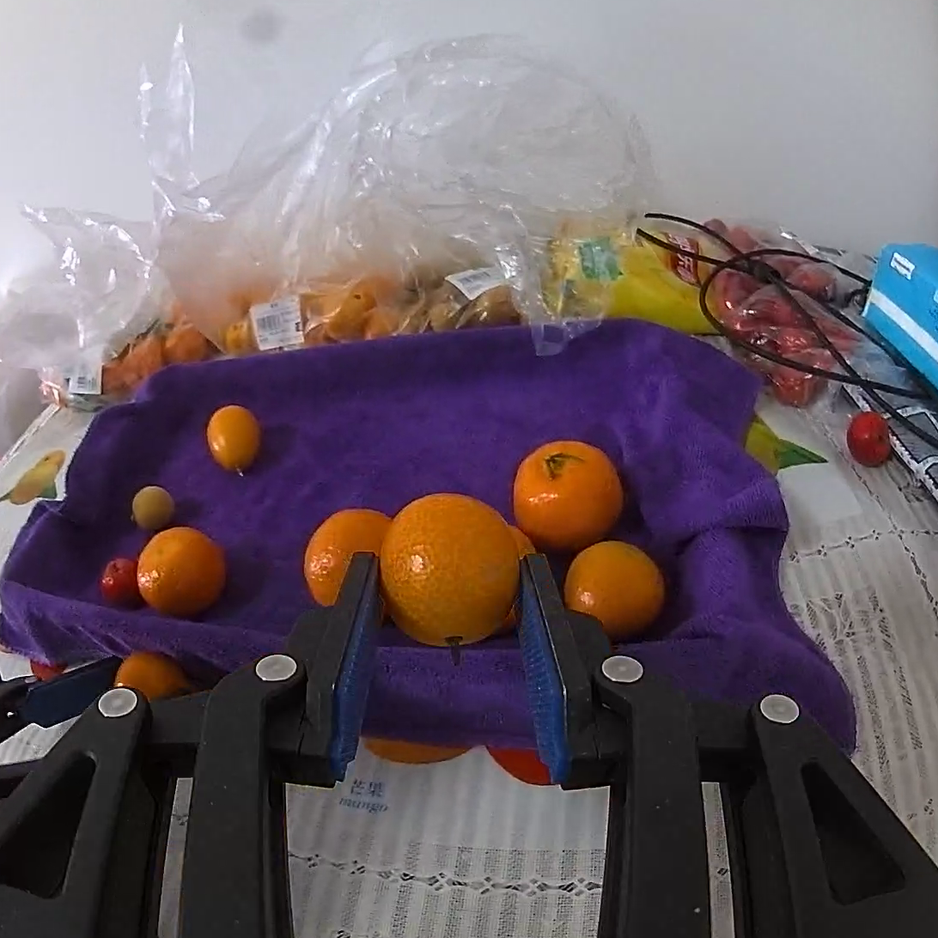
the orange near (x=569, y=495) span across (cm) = 4
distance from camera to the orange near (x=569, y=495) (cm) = 19
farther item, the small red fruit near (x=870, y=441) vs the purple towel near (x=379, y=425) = purple towel
